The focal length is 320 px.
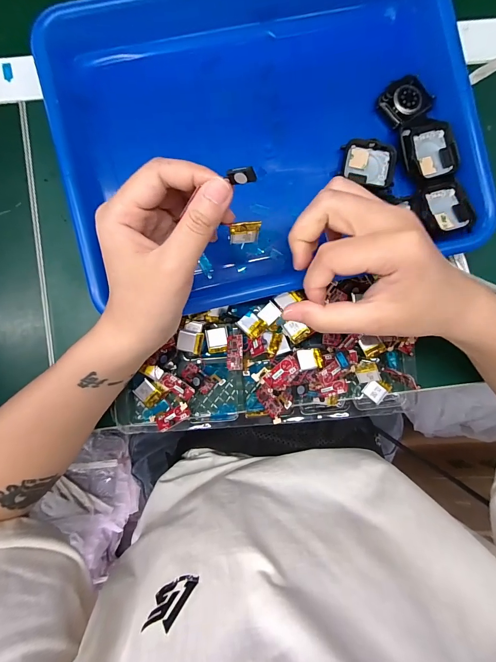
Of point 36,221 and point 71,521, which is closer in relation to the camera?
point 36,221

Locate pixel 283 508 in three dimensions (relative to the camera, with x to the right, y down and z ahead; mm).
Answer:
(31, 155, 283)

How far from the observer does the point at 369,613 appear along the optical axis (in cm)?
19.1

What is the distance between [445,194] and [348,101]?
0.382 feet

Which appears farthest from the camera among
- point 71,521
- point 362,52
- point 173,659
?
point 71,521

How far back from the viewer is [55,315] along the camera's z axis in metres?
0.296

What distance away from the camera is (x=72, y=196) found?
0.246 meters

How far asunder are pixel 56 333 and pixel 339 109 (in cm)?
31.9

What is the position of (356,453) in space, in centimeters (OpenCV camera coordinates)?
(11.1, 12.5, 33.2)

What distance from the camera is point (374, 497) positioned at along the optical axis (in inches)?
11.07

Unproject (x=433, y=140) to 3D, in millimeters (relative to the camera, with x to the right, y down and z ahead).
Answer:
(155, -159, 271)

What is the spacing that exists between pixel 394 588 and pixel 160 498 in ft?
0.891

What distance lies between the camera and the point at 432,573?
0.711ft

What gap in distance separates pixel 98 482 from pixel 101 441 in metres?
0.102

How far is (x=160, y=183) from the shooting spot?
0.579ft

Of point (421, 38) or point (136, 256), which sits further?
point (421, 38)

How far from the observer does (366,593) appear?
202 millimetres

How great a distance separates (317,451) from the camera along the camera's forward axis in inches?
13.42

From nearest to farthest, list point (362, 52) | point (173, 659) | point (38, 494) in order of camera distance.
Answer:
point (173, 659)
point (38, 494)
point (362, 52)

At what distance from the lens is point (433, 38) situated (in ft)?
0.885

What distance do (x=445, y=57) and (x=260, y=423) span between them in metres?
0.339

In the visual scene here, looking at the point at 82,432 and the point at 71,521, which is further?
the point at 71,521

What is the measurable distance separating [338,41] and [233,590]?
1.444ft
